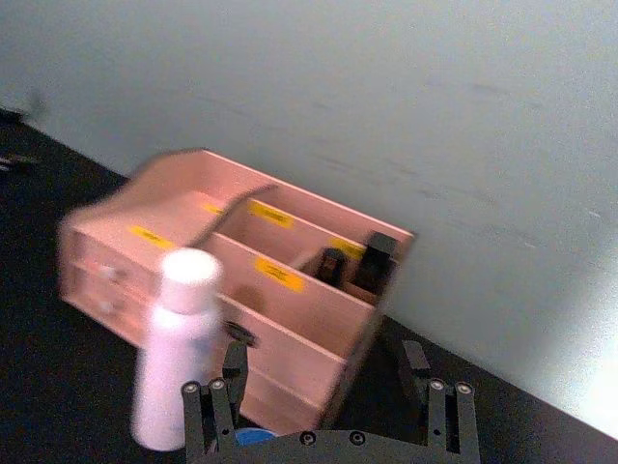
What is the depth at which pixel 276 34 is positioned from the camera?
1.556ft

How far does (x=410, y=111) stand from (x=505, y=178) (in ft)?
0.406

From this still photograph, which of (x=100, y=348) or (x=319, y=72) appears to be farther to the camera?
(x=319, y=72)

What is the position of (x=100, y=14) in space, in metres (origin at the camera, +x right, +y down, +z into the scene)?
(-0.333, -0.351, 0.609)

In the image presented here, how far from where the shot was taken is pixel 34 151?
677mm

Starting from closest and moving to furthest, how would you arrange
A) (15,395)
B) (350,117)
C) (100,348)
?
(15,395) → (100,348) → (350,117)

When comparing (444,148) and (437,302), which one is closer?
(444,148)

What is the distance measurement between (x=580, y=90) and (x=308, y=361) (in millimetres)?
345

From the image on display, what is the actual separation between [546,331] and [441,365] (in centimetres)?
12.1

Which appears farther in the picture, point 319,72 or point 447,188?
point 319,72

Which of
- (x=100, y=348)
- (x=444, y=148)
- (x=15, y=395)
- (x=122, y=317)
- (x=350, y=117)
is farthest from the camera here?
(x=350, y=117)

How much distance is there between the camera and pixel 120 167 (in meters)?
0.686

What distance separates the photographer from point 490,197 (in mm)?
409

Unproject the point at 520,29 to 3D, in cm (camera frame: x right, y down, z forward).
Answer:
(20.3, -19.2, 35.6)

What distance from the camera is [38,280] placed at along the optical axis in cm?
38.6

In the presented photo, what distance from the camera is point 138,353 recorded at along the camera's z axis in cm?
33.7

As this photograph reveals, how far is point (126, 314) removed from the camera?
1.159 feet

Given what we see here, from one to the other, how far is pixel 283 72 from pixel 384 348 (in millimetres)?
360

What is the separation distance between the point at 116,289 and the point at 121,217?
7.3 centimetres

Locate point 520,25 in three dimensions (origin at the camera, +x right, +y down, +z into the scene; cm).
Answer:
(20.2, -19.5, 35.6)

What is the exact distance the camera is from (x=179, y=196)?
456mm

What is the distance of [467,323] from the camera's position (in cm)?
45.6

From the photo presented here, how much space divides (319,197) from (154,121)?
0.356 meters
